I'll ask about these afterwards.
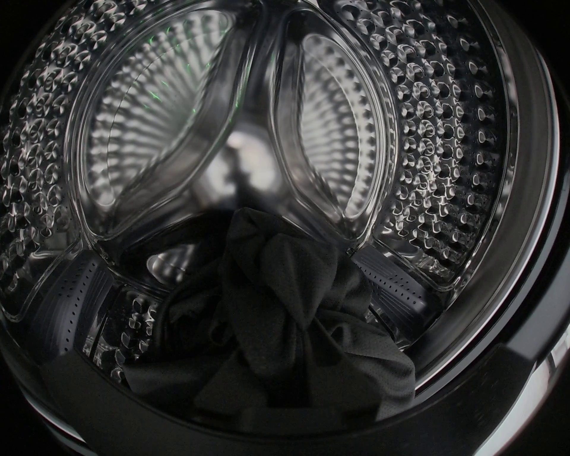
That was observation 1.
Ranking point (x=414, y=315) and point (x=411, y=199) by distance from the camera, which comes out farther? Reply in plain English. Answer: Between point (x=414, y=315) and point (x=411, y=199), the one lying at greater depth is point (x=411, y=199).
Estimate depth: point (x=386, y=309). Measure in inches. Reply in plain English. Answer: The distance from the camera to point (x=386, y=309) is 7.5 inches.
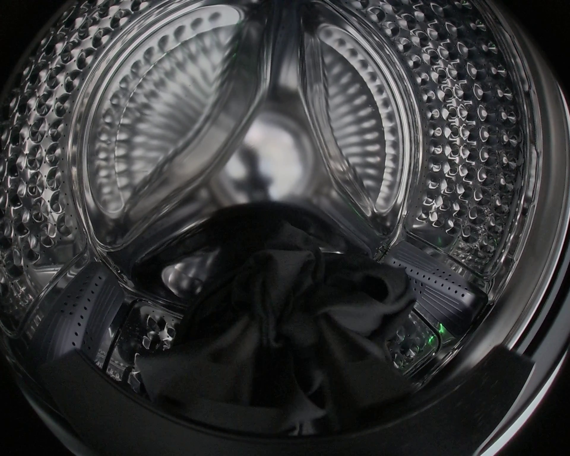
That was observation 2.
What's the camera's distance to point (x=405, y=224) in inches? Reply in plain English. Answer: Measured from the camera, point (x=405, y=224) is 9.4 inches away.
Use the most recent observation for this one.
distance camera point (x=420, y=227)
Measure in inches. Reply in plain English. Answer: From the lens, point (x=420, y=227) is about 8.4 inches away.
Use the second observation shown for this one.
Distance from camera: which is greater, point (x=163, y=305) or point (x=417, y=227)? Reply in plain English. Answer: Out of point (x=163, y=305) and point (x=417, y=227), the one further from the camera is point (x=417, y=227).
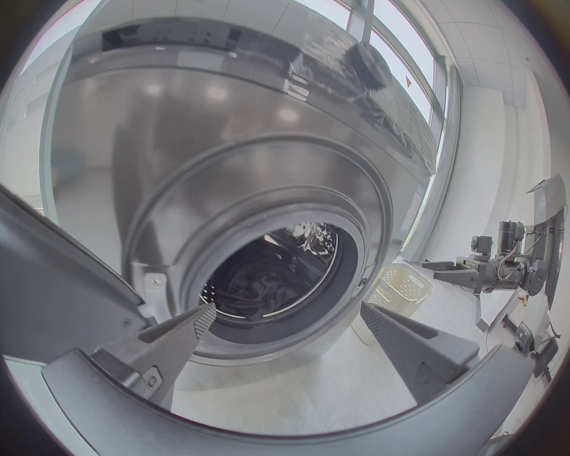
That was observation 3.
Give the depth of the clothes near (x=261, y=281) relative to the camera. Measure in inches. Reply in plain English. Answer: The picture puts the clothes near (x=261, y=281) at a depth of 14.4 inches.
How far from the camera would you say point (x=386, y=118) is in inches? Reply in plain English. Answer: The depth at point (x=386, y=118) is 5.3 inches.
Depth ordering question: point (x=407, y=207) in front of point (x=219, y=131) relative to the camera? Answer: nope
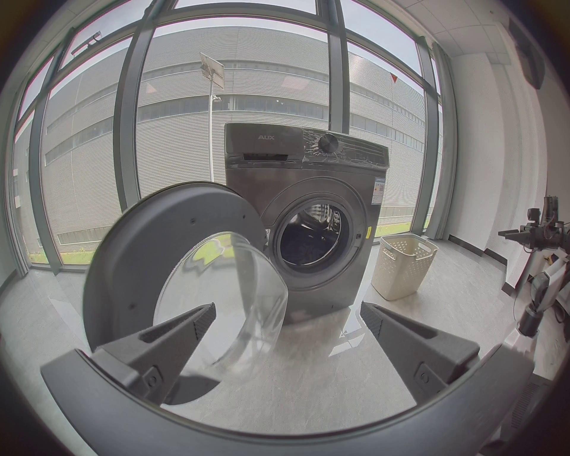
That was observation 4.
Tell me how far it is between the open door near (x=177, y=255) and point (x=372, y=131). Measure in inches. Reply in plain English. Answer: Measured point to point, the open door near (x=177, y=255) and point (x=372, y=131) are 60.0 inches apart.
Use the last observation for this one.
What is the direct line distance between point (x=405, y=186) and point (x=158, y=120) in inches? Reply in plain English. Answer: The distance of point (x=405, y=186) from point (x=158, y=120) is about 91.7 inches.
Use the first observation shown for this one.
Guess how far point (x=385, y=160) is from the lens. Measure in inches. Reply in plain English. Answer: From the lens, point (x=385, y=160) is about 9.5 inches away.
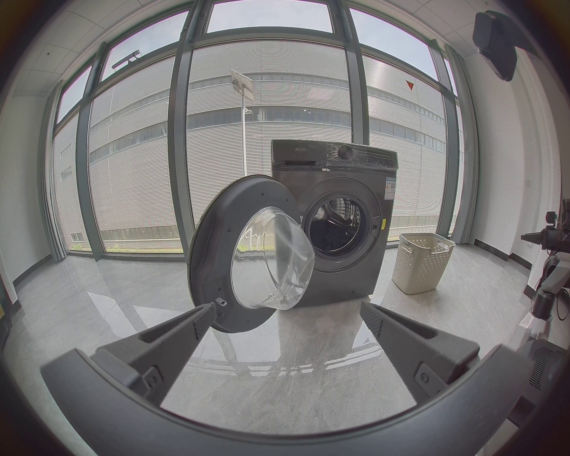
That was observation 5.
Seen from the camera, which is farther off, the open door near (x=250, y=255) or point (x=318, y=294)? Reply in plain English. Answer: Between the open door near (x=250, y=255) and point (x=318, y=294), the object deeper in the scene is point (x=318, y=294).
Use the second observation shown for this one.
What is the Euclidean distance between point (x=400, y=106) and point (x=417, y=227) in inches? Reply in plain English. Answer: Measured point to point, point (x=400, y=106) and point (x=417, y=227) are 8.3 inches apart.
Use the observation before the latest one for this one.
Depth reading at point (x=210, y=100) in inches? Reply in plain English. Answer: The depth of point (x=210, y=100) is 29.8 inches.
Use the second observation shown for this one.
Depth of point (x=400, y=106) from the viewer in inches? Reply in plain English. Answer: The distance from the camera to point (x=400, y=106) comes out to 6.9 inches.
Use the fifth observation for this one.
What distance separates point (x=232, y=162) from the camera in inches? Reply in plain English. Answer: Along the camera's viewing axis, point (x=232, y=162) is 44.9 inches out.
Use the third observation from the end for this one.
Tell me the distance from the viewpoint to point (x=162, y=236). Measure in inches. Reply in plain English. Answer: The z-distance from the camera to point (x=162, y=236) is 4.5 inches.
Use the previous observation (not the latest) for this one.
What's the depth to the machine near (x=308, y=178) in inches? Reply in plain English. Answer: The machine near (x=308, y=178) has a depth from the camera of 17.5 inches.
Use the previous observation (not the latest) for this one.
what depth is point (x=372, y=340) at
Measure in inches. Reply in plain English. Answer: Point (x=372, y=340) appears at a camera distance of 22.6 inches.
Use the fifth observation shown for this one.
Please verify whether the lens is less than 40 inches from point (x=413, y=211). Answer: nope
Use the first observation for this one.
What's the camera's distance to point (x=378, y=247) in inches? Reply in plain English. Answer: Point (x=378, y=247) appears at a camera distance of 10.3 inches.
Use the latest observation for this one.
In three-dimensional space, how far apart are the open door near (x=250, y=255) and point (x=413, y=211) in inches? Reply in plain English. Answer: Taking depth into account, the open door near (x=250, y=255) and point (x=413, y=211) are 72.9 inches apart.
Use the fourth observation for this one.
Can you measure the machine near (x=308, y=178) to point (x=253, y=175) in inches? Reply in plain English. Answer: Taking depth into account, the machine near (x=308, y=178) and point (x=253, y=175) are 6.3 inches apart.
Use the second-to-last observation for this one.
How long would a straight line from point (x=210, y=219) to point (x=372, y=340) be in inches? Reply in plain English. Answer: Taking depth into account, point (x=210, y=219) and point (x=372, y=340) are 33.3 inches apart.
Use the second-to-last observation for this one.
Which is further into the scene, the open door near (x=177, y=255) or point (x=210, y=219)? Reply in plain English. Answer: Between the open door near (x=177, y=255) and point (x=210, y=219), the object deeper in the scene is point (x=210, y=219).
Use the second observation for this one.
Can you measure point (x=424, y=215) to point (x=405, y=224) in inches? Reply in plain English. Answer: The segment joining point (x=424, y=215) and point (x=405, y=224) has a length of 1.6 inches.
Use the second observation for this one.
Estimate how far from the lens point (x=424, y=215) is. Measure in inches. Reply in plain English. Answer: Looking through the camera, point (x=424, y=215) is about 8.1 inches away.
